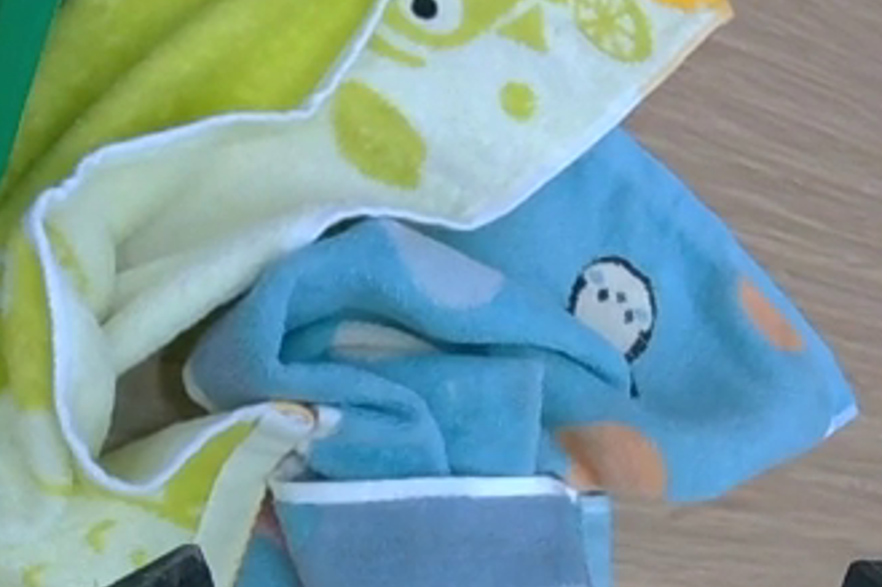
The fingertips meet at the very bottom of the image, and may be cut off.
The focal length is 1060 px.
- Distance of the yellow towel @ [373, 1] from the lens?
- Depth: 34.3 cm.
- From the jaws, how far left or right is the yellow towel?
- 5.5 cm to the left, approximately.
